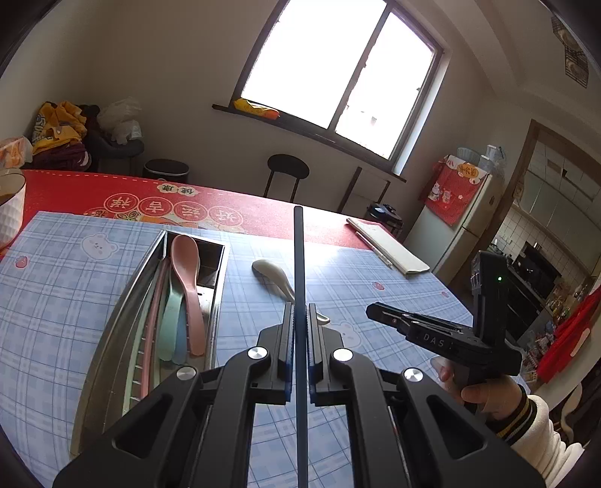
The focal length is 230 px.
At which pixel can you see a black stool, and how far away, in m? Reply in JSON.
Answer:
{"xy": [287, 171], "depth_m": 1.252}

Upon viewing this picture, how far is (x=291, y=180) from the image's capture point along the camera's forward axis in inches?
52.88

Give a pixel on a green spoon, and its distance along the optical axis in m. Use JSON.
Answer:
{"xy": [171, 319], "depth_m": 0.182}

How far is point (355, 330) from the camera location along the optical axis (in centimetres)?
30.7

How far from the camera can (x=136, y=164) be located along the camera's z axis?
3.012ft

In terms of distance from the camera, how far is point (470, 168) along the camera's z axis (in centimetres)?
141.0

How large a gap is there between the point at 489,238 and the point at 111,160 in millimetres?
2953

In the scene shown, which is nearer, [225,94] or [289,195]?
[225,94]

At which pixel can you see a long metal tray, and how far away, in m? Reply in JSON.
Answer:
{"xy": [109, 338], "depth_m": 0.123}

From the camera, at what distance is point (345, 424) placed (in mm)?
177

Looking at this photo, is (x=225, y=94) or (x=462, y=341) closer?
(x=462, y=341)

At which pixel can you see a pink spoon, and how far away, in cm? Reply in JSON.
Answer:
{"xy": [186, 274], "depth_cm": 23.7}

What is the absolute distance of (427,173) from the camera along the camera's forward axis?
1778 millimetres

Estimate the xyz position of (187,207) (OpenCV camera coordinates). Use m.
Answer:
(-0.219, -0.084, 0.414)

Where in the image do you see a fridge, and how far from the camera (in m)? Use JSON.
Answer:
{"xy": [466, 218], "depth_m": 1.458}

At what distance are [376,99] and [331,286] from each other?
1654mm

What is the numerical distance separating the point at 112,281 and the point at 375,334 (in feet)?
1.17

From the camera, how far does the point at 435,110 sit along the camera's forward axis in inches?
56.16

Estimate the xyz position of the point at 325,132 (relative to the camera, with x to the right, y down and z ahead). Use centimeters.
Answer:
(18.0, -78.4, 139.9)

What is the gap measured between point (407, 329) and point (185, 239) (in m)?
0.27

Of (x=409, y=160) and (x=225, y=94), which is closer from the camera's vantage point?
(x=225, y=94)

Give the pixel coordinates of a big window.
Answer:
(338, 75)

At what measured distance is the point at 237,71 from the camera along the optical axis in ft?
2.93
